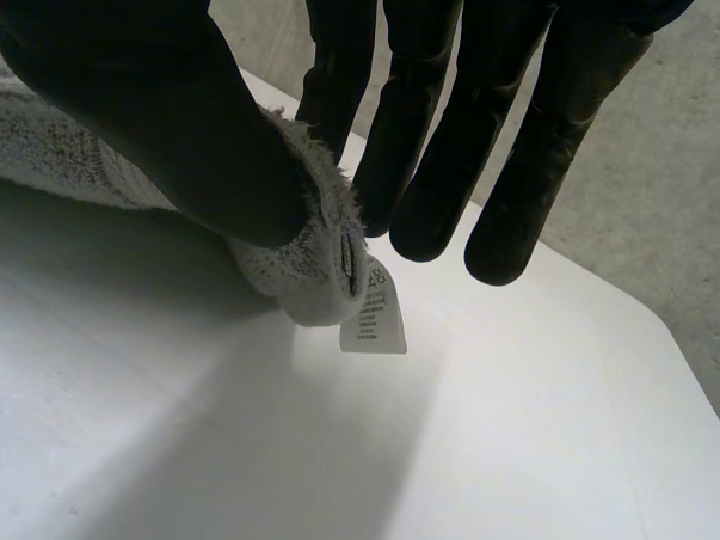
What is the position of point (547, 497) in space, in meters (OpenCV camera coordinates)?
(0.095, 0.115, 0.237)

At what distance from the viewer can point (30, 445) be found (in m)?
0.15

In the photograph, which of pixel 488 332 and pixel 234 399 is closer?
pixel 234 399

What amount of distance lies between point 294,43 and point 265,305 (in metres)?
0.54

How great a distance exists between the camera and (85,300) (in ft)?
0.67

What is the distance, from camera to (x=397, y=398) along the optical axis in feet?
0.80

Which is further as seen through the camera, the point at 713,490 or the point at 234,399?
the point at 713,490

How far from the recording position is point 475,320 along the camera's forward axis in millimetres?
358

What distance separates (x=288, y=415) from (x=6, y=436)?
100 mm

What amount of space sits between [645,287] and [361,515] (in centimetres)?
59.6

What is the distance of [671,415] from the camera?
388 mm

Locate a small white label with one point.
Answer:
[375, 312]

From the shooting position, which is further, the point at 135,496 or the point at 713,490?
the point at 713,490

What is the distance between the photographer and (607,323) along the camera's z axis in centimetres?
49.6

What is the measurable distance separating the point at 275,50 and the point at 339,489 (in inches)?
25.52

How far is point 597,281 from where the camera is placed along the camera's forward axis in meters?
0.62

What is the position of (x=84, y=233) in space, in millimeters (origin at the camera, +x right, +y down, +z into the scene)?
(-142, -19, 238)

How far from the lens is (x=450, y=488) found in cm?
21.3
